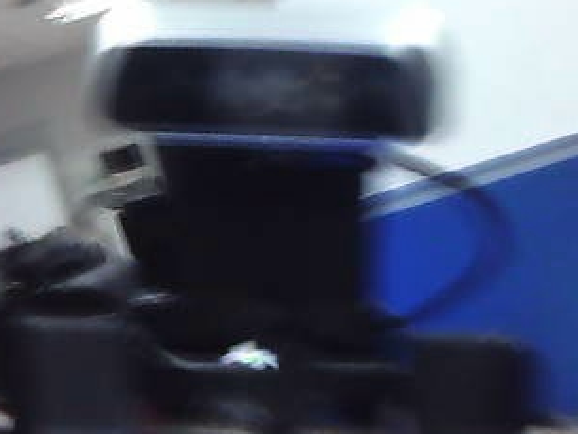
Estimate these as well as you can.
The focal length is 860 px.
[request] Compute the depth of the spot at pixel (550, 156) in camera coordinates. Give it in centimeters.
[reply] Measured from the camera, the spot at pixel (550, 156) is 70.5 centimeters away.
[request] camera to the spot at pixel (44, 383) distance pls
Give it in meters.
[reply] In this image, the depth of the spot at pixel (44, 383) is roughly 0.166 meters.
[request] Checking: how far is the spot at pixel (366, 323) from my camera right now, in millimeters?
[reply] The camera sees the spot at pixel (366, 323) at a depth of 193 millimeters.
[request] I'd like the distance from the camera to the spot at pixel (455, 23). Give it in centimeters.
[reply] Measured from the camera, the spot at pixel (455, 23) is 185.5 centimeters away.
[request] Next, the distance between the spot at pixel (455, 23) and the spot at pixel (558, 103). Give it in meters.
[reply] The estimated distance from the spot at pixel (558, 103) to the spot at pixel (455, 23) is 0.281 meters.
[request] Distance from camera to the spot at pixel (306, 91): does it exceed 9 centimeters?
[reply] yes
